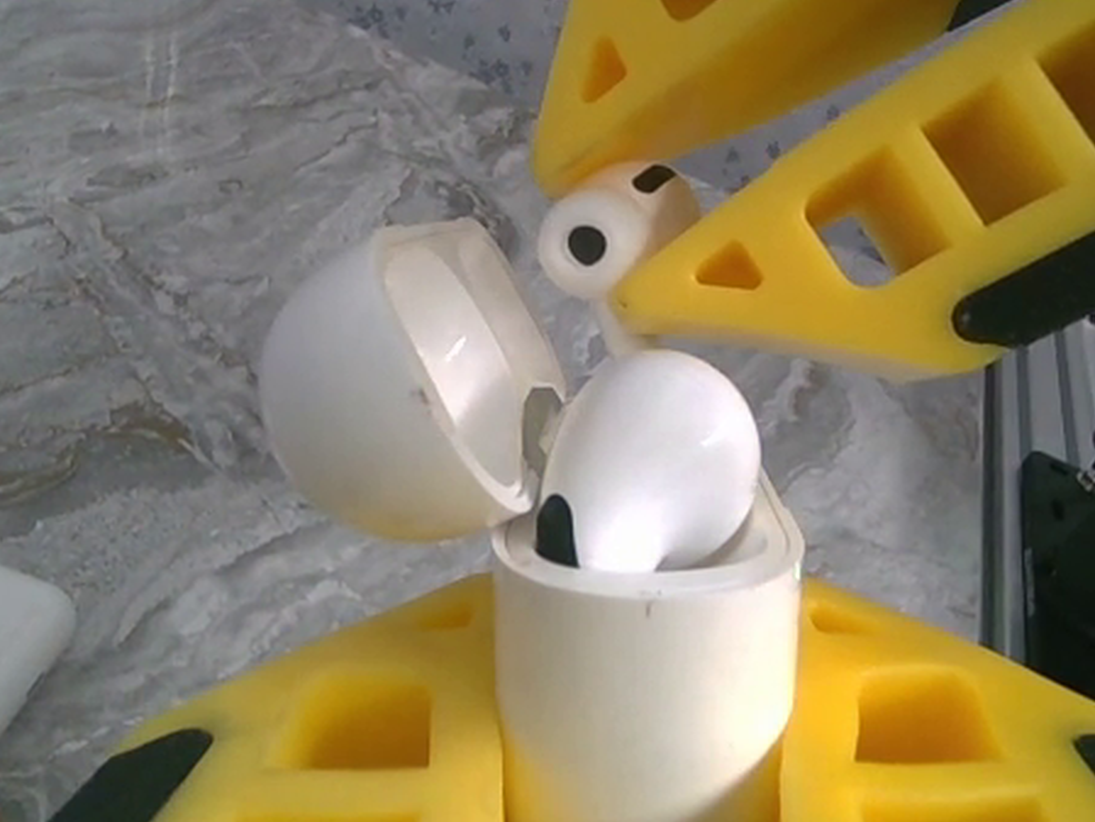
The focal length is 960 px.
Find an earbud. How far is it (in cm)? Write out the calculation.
Location: (652, 464)
Endpoints: (552, 447), (757, 481)
Span in the image = √((757 - 552)² + (481 - 447)²) = 208 px
Actual span ≈ 1.5 cm
Depth = focal length · actual span / span in the image = 960 · 1.5 / 208 = 6.9 cm
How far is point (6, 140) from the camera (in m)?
0.496
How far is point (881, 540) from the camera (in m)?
0.458
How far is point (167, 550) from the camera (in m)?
0.344
